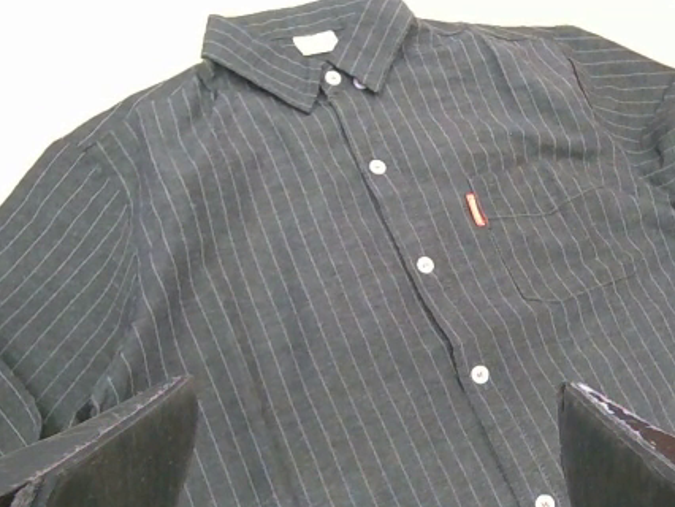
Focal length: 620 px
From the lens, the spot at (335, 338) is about 39.8 cm away.
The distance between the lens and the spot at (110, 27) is 50.8 cm.
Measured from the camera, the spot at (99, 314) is 40.0 cm away.
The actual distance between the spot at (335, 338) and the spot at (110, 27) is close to 30.6 cm.
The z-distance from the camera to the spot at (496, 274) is 42.5 cm.
